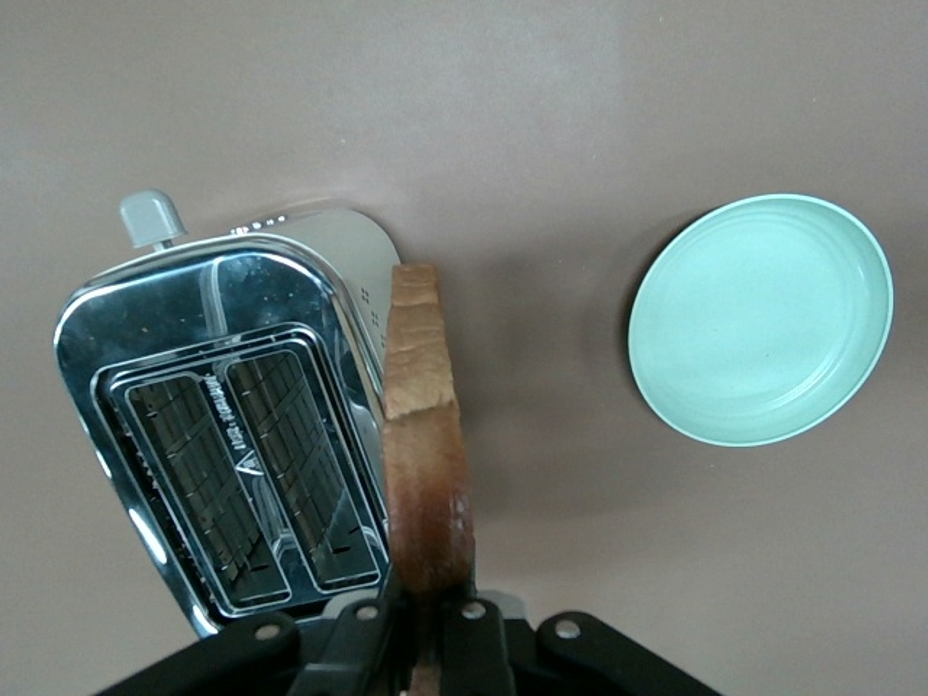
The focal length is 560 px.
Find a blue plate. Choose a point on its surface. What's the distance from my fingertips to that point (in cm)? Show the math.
Where the fingertips would meet: pixel (433, 566), depth: about 16.4 cm
Blue plate: pixel (759, 329), depth: about 44.4 cm
Ahead = object depth - fingertip depth = 44.4 - 16.4 = 28.0 cm
Right of the fingertips: about 24.1 cm
Down from the fingertips: about -8.2 cm
Straight-line distance = sqrt(ahead^2 + right^2 + down^2) = sqrt(28.0^2 + 24.1^2 + (-8.2)^2) = 37.8 cm
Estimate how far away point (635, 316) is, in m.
0.428
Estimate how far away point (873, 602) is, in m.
0.539
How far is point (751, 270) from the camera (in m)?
0.427
